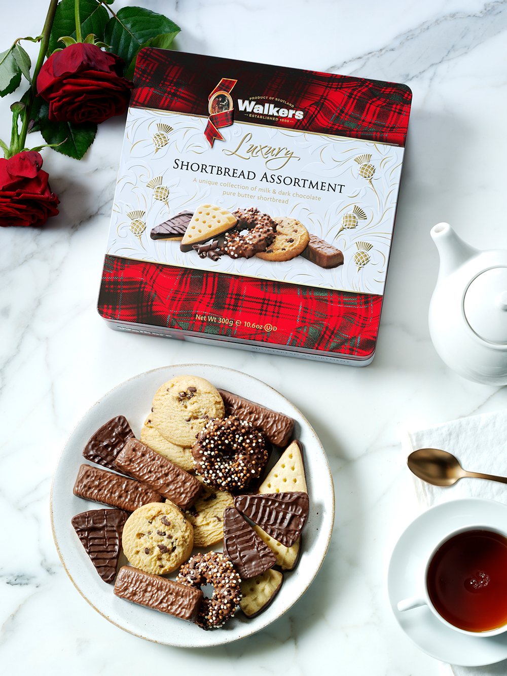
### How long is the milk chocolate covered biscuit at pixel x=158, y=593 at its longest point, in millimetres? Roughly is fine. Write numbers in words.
sixty-four millimetres

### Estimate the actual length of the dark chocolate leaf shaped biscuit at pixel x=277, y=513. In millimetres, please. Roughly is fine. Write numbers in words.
fifty-five millimetres

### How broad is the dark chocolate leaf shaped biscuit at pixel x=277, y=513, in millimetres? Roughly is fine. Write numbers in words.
thirty-three millimetres

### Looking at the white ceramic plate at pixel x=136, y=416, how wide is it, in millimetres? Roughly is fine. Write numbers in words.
two hundred thirteen millimetres

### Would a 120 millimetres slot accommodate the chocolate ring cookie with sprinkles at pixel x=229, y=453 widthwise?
yes

